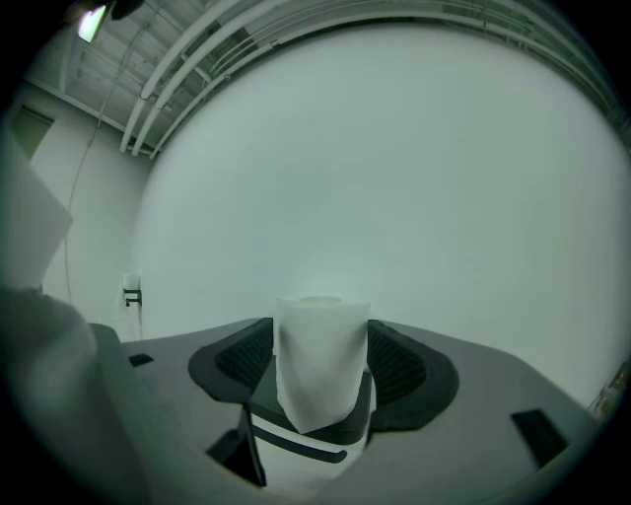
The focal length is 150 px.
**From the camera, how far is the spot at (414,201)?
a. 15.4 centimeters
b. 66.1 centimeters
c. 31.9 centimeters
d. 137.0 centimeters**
a. 15.4 centimeters

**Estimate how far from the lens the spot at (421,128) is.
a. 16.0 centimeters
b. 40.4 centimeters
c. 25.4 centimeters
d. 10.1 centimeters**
a. 16.0 centimeters

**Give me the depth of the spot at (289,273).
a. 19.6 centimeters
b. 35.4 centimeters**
a. 19.6 centimeters

